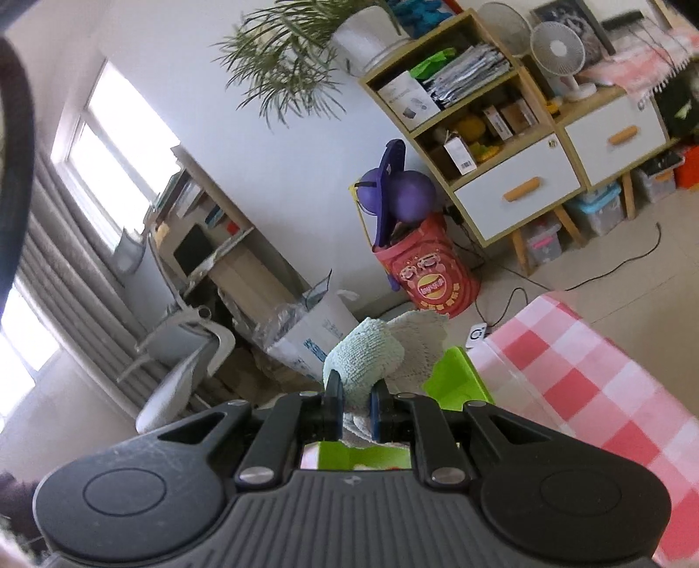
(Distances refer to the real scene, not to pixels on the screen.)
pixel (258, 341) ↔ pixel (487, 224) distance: 92.5 centimetres
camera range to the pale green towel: 12.3 centimetres
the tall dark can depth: not found
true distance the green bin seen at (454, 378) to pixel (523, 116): 82.5 centimetres
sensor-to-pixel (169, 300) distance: 116.5 centimetres
